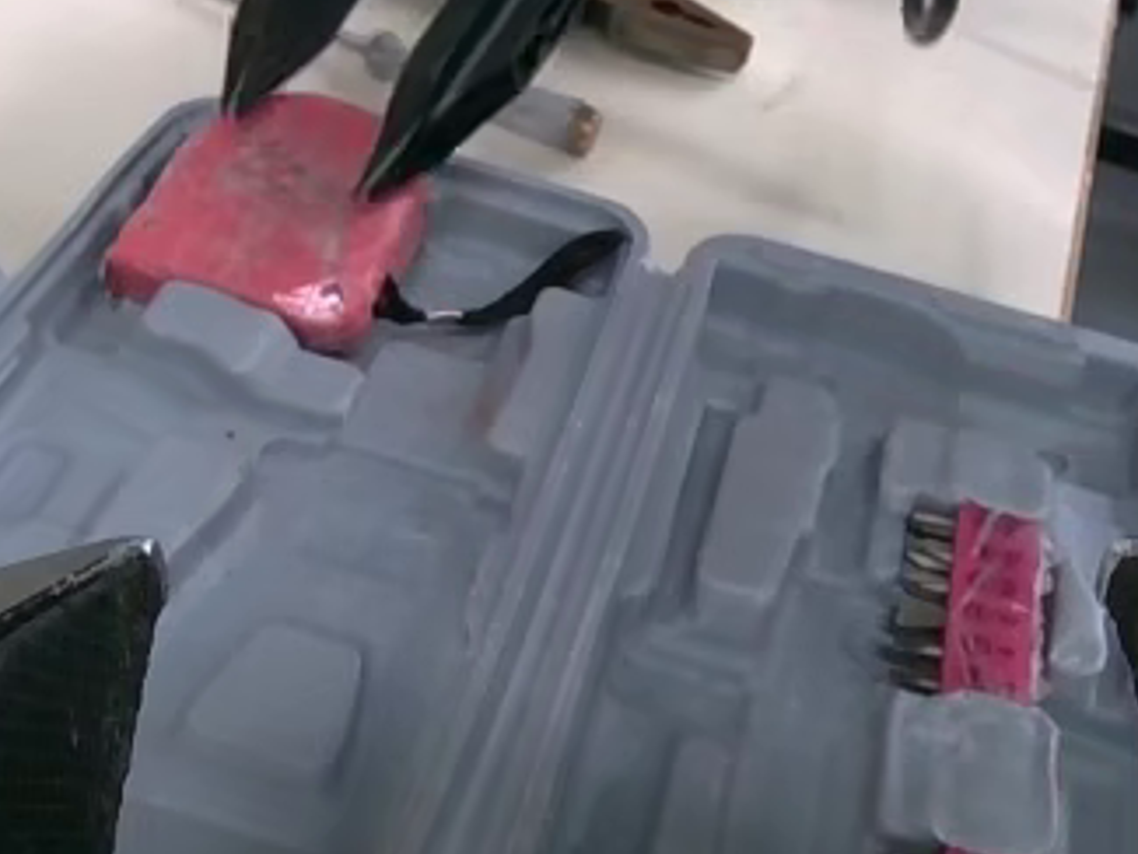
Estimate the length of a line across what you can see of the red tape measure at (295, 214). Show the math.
Physical size ≈ 5.9 cm
Edges: (163, 179), (413, 246)
Apparent size = sqrt((413 - 163)^2 + (246 - 179)^2) = 259 px
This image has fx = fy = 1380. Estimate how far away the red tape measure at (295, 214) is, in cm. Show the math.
Depth = focal length * physical size / apparent size = 1380 * 5.9 / 259 = 31.4 cm
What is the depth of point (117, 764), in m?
0.09
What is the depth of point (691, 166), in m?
0.37
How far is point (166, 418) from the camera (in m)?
0.28
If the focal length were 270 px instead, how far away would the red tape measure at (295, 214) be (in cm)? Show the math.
Depth = focal length * physical size / apparent size = 270 * 5.9 / 259 = 6.2 cm
